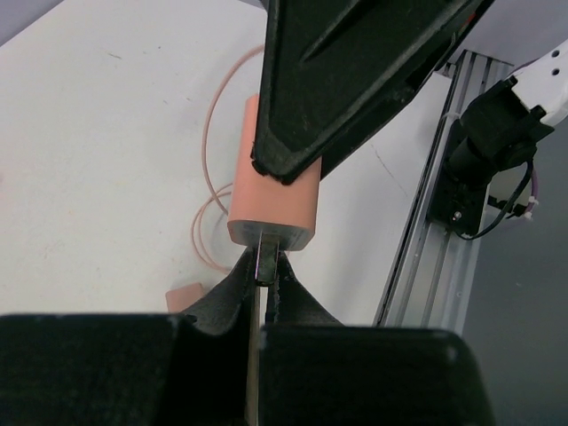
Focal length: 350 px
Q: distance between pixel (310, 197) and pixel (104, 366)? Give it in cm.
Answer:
Taking depth into account, pixel (310, 197) and pixel (104, 366) are 8.2 centimeters apart.
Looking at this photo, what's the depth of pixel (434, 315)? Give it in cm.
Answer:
The depth of pixel (434, 315) is 41.7 centimeters.
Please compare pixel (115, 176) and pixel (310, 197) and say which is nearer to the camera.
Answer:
For pixel (115, 176) versus pixel (310, 197), closer to the camera is pixel (310, 197).
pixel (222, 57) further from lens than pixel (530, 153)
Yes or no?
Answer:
yes
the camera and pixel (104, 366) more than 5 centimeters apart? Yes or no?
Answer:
no
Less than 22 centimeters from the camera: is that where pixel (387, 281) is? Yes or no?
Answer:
no
